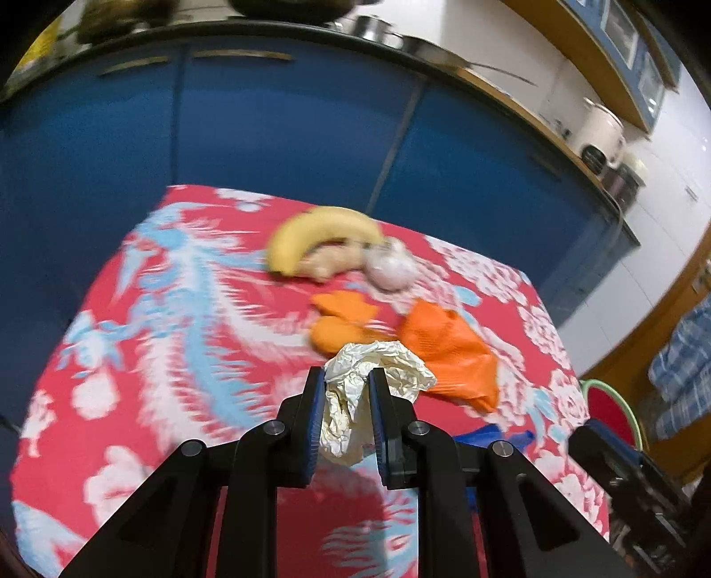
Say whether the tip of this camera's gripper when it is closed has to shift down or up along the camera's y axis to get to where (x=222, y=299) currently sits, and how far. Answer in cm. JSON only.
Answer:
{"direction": "up", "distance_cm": 3.9}

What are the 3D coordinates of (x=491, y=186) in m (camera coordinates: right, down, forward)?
(0.304, -0.253, 0.495)

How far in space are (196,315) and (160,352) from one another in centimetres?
4.2

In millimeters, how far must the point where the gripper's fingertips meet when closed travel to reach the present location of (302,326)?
91

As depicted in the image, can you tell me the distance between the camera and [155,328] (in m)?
0.167

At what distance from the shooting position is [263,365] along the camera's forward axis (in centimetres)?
17.9

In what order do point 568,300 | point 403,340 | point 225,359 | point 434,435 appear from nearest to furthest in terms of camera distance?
point 434,435, point 225,359, point 403,340, point 568,300

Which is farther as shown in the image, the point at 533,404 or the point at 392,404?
the point at 533,404

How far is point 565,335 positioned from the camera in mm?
1111

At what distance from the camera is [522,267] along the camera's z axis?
0.716 m

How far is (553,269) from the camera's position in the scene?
29.45 inches

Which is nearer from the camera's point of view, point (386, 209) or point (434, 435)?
point (434, 435)

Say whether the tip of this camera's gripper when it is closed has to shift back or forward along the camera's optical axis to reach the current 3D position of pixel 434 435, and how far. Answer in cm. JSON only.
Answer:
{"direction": "back", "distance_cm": 5.6}

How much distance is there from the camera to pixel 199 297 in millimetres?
199

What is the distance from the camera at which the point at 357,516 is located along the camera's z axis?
127mm

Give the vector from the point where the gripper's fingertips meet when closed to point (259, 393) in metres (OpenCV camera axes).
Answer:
(-0.058, 0.023, 0.034)

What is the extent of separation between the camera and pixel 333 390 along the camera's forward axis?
4.45 inches

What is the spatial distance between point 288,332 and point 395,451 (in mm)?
148

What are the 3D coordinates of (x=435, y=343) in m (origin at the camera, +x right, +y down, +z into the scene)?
(0.066, 0.031, 0.204)

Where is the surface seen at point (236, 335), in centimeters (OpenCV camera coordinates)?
(-8.3, 2.2, 18.7)

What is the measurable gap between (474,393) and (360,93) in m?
0.431

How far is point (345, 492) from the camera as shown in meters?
0.136

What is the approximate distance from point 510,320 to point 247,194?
1.238 ft

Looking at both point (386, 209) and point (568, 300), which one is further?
point (568, 300)

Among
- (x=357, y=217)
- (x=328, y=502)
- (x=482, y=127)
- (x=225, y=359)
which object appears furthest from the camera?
(x=482, y=127)

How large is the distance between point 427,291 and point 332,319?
13.6cm

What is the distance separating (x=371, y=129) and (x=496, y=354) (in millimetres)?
384
